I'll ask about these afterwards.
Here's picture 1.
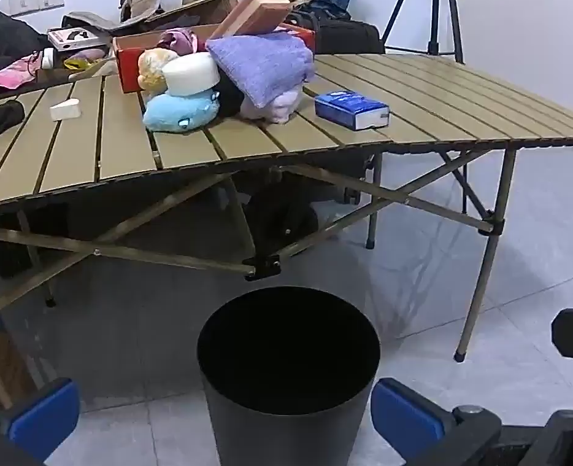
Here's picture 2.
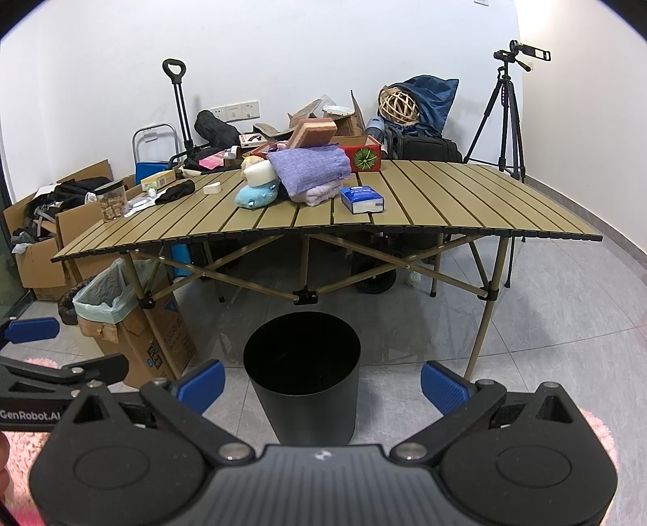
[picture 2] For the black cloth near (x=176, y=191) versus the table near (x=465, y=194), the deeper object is the black cloth.
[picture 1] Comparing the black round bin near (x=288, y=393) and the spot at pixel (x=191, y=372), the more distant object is the spot at pixel (x=191, y=372).
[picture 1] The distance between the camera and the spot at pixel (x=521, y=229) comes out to 131 centimeters.
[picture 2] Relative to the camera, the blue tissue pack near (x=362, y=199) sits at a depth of 46 centimeters.
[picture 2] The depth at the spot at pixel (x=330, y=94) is 122 centimeters.
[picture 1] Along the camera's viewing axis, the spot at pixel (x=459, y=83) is 77 centimeters out.
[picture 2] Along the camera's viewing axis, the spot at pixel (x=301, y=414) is 49 centimeters out.
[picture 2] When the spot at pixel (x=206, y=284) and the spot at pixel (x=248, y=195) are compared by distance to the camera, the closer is the spot at pixel (x=248, y=195).
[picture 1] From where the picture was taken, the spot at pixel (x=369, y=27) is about 118 centimeters away.
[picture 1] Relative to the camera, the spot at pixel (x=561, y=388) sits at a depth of 78 centimeters.
